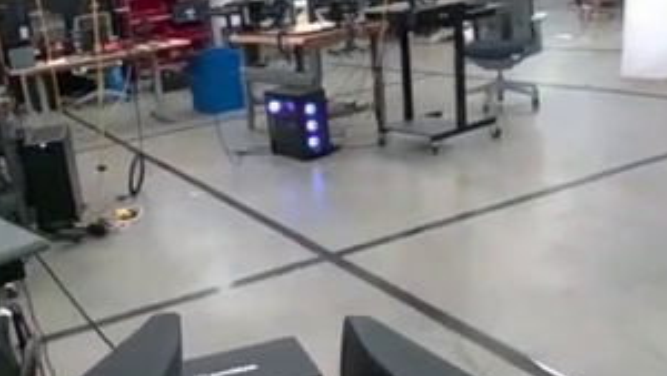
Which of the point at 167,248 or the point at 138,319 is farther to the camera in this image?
the point at 167,248

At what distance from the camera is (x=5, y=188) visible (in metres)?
4.312

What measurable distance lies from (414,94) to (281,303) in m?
3.425

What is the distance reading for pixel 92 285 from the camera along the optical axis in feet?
11.348

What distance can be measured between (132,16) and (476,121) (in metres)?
2.893

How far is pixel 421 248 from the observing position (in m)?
3.715

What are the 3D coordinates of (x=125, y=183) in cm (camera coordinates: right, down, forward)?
(-149.6, -3.6, 505.2)

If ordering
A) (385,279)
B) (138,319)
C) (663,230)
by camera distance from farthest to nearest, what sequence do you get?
(663,230), (385,279), (138,319)

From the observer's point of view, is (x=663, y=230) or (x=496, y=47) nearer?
(x=663, y=230)

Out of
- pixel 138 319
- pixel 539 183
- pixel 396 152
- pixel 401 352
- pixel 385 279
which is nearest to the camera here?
pixel 401 352

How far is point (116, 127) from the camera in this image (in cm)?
635.3

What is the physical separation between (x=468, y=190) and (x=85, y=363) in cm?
254.1

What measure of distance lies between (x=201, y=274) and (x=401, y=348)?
3510 millimetres

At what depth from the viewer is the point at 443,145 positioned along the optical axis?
17.627ft

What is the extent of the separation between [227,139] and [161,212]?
1.783 metres

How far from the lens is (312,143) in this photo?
5.380 meters

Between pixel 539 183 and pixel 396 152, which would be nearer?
pixel 539 183

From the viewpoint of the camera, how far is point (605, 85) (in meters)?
6.584

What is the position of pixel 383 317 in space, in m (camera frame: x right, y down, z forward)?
(0.193, 0.532, 3.043)

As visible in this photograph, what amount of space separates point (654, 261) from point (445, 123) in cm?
236.7

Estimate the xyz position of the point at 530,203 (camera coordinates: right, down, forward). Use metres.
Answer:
(1.038, 0.091, 4.195)

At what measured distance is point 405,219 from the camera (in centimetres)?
409.8

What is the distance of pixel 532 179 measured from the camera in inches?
180.74
